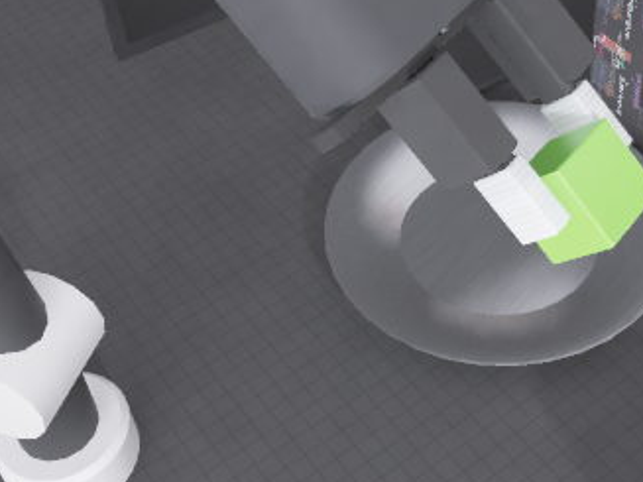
[request] how far away is the cube @ [592, 189] from the camera in this shot
(Unit: metres) Reply in plain English.
[reply] I'd say 0.369m.
[request] How far is the plate @ [476, 268] from where the picture was taken (metres)? Reply in plain English.
[reply] The depth is 0.756m.
[request] For the spot at pixel [476, 215] and the spot at pixel [537, 233], whose distance to the camera is larger? Reply in plain English.
[reply] The spot at pixel [476, 215] sits farther back.
[request] Relative to the camera, is the spot at pixel [413, 270] nearer than the spot at pixel [65, 437]? True or false?
[reply] False.
[request] is the spot at pixel [415, 4] further away than 0.51m from cam
True or false?
[reply] False.
